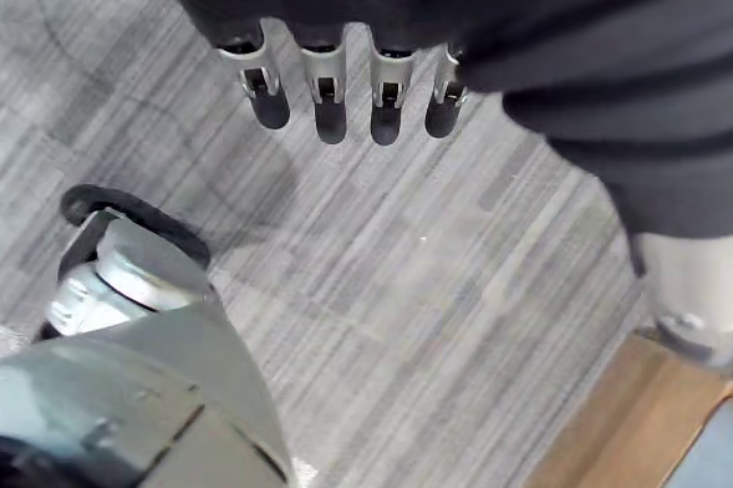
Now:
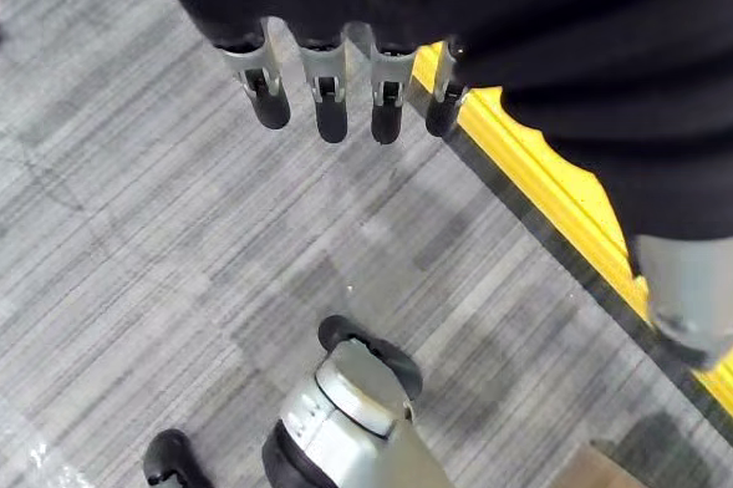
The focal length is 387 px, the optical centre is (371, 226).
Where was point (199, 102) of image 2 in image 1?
hidden
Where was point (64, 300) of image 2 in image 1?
hidden
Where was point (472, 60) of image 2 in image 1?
on the gripper
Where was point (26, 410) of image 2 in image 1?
hidden
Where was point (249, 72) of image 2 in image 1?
on the gripper
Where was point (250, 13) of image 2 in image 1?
on the gripper
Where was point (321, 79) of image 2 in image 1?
on the gripper
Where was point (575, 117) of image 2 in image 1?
on the gripper
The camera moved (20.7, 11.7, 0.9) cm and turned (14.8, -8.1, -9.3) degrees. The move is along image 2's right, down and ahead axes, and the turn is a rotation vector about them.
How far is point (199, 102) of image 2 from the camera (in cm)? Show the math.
Same point in image 1: hidden, so can't triangulate
Depth by eye ≈ 60.8 cm
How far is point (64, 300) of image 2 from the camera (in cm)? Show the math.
Same point in image 1: hidden, so can't triangulate
Depth by eye ≈ 58.5 cm
